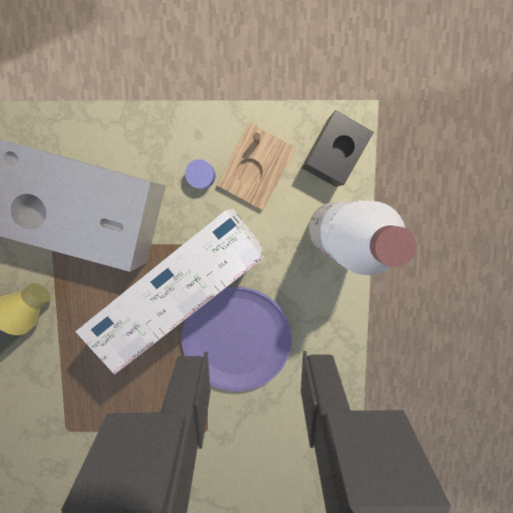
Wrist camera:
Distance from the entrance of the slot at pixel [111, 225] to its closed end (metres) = 0.010
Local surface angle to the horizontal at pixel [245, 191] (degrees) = 0
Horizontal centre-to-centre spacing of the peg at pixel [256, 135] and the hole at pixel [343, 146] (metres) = 0.100
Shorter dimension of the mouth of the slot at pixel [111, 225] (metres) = 0.010
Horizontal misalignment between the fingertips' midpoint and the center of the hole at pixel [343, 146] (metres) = 0.154
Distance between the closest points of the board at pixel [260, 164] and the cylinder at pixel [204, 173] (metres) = 0.006
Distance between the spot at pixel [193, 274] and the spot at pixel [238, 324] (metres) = 0.157
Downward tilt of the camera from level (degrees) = 81
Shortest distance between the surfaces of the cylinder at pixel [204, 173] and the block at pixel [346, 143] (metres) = 0.109
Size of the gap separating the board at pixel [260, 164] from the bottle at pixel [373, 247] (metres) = 0.060
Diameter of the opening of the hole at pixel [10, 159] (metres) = 0.017
